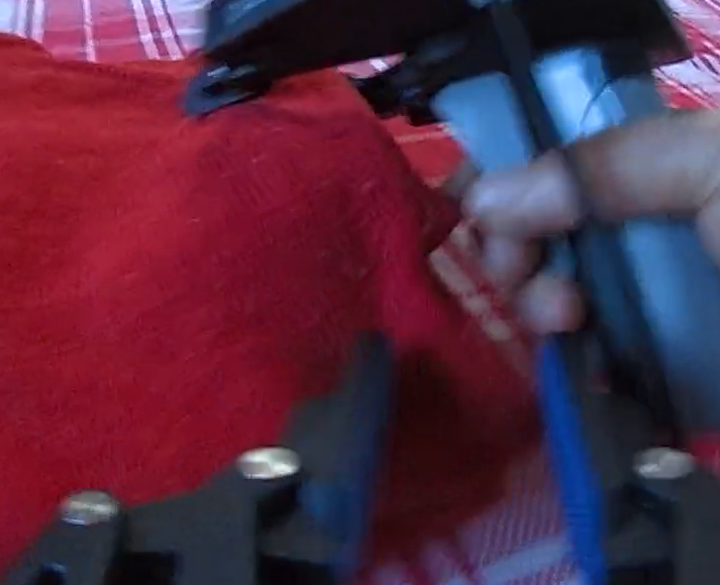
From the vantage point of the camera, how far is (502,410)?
0.629ft

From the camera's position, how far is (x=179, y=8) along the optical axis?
404 millimetres

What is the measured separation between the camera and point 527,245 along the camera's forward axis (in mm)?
143

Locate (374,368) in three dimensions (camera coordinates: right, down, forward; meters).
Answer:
(0.003, 0.015, 0.114)

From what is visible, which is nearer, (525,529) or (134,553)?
(134,553)

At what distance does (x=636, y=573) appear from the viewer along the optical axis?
6.6 cm

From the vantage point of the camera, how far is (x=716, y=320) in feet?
0.421

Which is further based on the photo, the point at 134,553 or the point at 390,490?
the point at 390,490

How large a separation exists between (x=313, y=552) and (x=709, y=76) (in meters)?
0.519

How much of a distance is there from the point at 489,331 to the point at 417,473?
0.207ft

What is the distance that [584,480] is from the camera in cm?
7.9

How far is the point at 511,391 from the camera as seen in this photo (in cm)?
19.6

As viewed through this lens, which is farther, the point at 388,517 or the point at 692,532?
the point at 388,517

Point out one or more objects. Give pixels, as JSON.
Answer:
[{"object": "red knitted garment", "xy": [105, 295]}]

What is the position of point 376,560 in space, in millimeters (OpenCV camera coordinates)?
(2, 75, 158)

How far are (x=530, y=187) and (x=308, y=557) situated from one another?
9.6 centimetres

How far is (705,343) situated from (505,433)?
0.075 m

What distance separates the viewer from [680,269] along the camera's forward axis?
0.130 m
